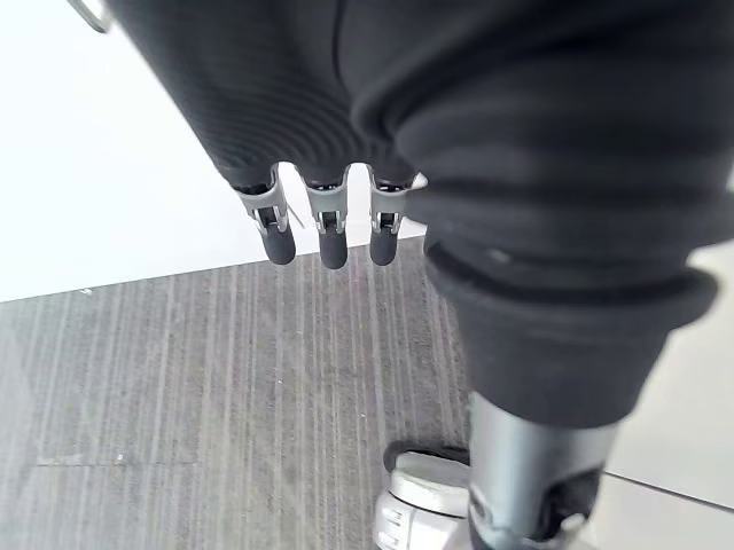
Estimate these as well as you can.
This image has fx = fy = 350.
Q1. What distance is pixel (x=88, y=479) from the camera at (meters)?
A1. About 0.710 m.

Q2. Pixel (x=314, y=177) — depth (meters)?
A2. About 0.111 m.

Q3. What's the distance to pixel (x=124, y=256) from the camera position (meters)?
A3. About 0.748 m.

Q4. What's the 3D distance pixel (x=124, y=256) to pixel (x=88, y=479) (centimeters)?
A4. About 46.9 cm.

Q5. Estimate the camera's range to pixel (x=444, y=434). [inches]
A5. About 23.9 in.

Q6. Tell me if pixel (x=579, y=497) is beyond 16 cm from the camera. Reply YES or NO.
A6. NO.

